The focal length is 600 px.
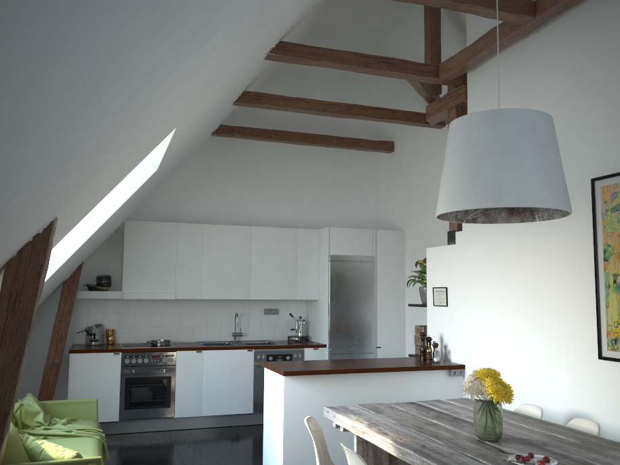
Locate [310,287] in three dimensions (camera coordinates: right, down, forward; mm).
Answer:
(10, 703, 7687)

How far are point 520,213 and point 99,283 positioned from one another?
205 inches

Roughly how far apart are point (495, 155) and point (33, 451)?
304cm

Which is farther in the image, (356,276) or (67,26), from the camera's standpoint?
(356,276)

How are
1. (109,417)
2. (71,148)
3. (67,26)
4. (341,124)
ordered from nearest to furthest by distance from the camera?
(67,26) → (71,148) → (109,417) → (341,124)

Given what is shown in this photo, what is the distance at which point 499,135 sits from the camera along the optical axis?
2970 millimetres

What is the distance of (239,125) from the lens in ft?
26.5

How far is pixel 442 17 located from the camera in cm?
665

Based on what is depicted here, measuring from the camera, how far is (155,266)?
23.3ft

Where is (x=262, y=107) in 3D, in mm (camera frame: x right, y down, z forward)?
(-503, -1324, 6396)

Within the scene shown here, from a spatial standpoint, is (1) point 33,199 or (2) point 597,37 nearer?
(1) point 33,199

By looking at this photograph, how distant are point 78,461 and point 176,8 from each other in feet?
8.87

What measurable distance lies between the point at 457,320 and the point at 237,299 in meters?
2.92

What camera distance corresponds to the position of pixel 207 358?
690 cm

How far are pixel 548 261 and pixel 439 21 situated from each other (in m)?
3.12

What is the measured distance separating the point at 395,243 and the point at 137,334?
134 inches

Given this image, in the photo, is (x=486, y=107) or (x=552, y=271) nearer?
(x=552, y=271)

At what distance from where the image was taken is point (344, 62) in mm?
5190

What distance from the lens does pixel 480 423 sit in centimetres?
307

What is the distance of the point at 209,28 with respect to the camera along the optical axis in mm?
2240

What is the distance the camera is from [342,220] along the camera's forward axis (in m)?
8.42

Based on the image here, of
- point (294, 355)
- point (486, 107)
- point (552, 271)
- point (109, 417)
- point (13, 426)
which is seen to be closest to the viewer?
point (13, 426)

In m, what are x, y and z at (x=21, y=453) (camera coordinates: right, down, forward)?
(-1.62, 1.24, 3.41)
